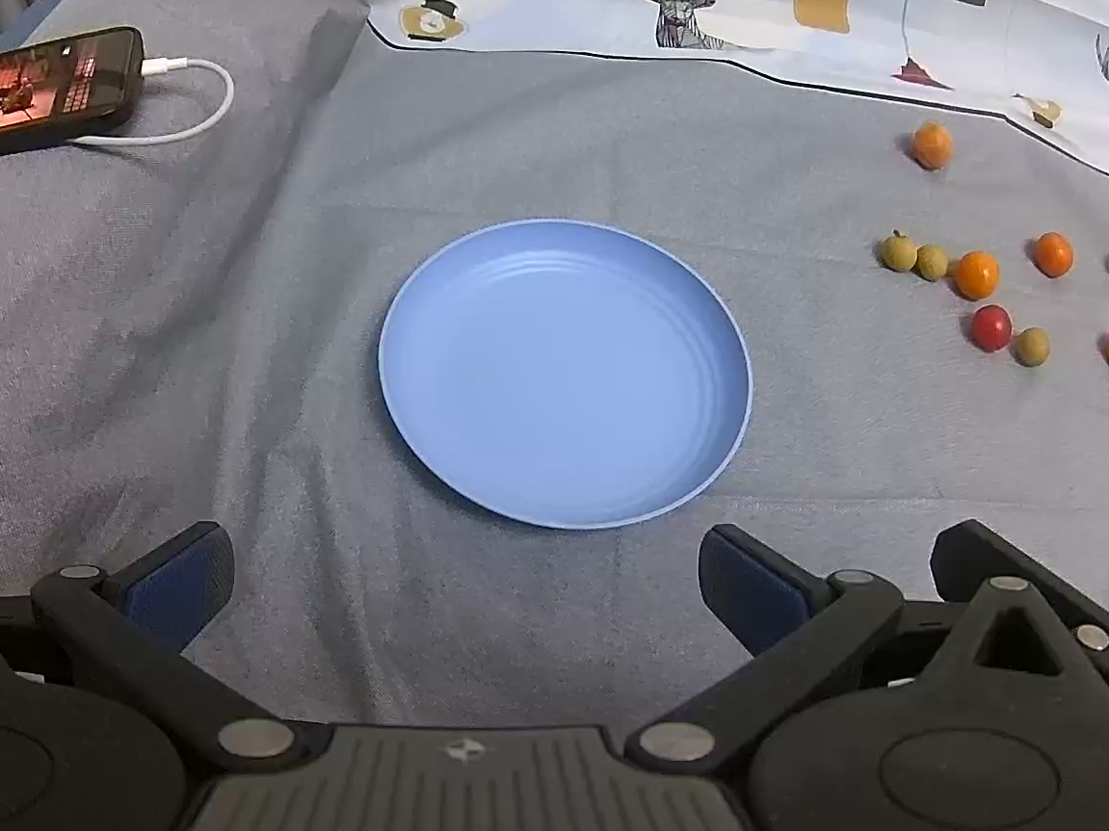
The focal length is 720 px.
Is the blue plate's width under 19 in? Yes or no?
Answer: Yes
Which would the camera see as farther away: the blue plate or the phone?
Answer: The blue plate
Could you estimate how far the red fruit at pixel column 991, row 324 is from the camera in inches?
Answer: Roughly 15.7 in
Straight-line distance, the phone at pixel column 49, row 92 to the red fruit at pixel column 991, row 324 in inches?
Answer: Roughly 22.7 in
